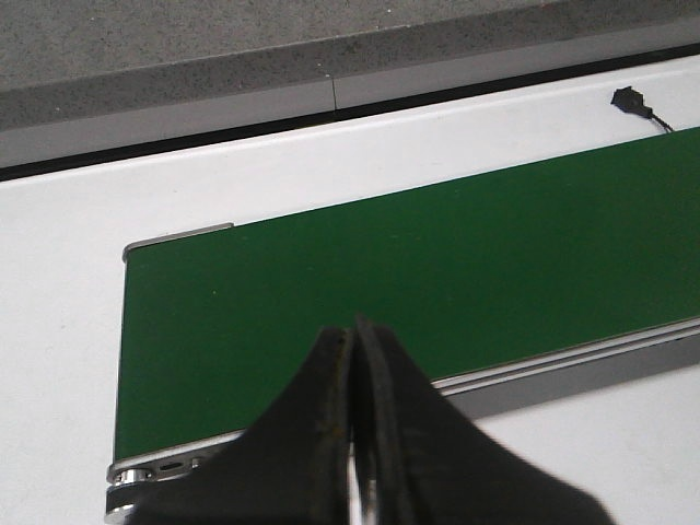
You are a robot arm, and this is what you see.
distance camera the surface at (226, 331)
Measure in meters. 0.333 meters
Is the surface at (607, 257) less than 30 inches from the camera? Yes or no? yes
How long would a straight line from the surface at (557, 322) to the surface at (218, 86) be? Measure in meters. 0.367 meters
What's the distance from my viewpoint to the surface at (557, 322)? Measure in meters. 0.320 meters
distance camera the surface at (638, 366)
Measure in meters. 0.357 meters
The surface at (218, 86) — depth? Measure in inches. 20.1 inches
